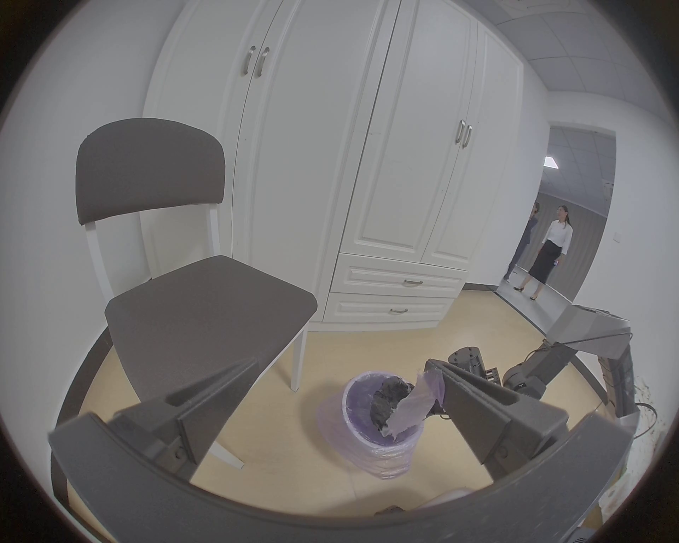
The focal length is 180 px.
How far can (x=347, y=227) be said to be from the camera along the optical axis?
0.67 meters

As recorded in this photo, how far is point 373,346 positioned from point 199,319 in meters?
0.81

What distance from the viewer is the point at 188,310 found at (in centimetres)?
28.7

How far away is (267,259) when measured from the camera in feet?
2.17

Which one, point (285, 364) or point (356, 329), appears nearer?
point (285, 364)

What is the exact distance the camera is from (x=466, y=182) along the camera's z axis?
2.174 feet

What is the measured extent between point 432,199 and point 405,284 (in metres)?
0.41

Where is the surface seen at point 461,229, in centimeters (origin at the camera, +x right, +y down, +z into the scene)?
(59.6, -20.8, 78.2)

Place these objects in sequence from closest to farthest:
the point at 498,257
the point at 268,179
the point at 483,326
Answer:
the point at 268,179 < the point at 483,326 < the point at 498,257

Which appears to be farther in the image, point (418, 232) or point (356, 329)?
point (356, 329)

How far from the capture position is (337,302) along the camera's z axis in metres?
0.83

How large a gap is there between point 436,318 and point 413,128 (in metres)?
1.04

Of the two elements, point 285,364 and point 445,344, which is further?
point 445,344

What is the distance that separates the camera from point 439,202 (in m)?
0.69

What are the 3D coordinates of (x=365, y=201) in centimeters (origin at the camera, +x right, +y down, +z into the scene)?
(9.4, -25.5, 63.1)

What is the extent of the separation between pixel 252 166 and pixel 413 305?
3.169ft

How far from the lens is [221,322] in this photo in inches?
11.38

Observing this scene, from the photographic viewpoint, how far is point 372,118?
1.608 feet

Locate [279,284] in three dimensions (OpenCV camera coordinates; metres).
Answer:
(-0.148, 0.030, 0.445)

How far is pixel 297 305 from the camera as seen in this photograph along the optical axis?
1.289ft

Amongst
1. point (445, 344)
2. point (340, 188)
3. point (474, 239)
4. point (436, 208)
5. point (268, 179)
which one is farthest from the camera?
point (445, 344)

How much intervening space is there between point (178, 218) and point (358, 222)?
65.8 centimetres

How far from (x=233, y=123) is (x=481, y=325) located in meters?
1.95
